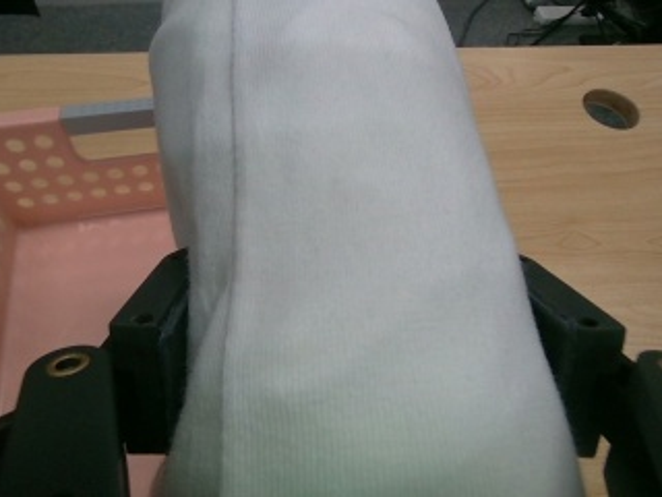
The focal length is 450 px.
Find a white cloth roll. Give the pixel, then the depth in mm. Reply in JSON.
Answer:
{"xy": [344, 257], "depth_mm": 59}

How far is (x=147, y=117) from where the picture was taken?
24.6cm

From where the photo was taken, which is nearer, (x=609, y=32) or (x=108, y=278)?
(x=108, y=278)

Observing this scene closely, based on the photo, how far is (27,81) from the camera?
366 millimetres

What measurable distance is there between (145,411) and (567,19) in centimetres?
197.7

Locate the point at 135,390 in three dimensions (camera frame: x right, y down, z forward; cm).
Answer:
(-3.1, 2.3, 7.0)

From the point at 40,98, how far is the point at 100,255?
17.3 cm

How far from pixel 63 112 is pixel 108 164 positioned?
39 millimetres

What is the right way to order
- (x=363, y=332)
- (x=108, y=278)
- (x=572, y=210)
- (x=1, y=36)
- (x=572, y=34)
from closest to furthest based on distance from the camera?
(x=363, y=332) → (x=108, y=278) → (x=572, y=210) → (x=1, y=36) → (x=572, y=34)

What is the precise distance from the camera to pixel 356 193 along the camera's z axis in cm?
6.2

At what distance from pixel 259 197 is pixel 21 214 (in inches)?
11.36

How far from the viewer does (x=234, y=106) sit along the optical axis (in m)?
0.067

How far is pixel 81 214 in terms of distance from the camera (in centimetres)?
29.3

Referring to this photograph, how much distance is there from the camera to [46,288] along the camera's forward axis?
0.889ft

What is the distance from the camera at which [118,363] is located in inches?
2.70

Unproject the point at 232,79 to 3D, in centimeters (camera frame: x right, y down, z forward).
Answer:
(-1.5, -2.6, 6.9)

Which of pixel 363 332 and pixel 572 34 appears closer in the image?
pixel 363 332

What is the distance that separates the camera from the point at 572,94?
41.8 centimetres
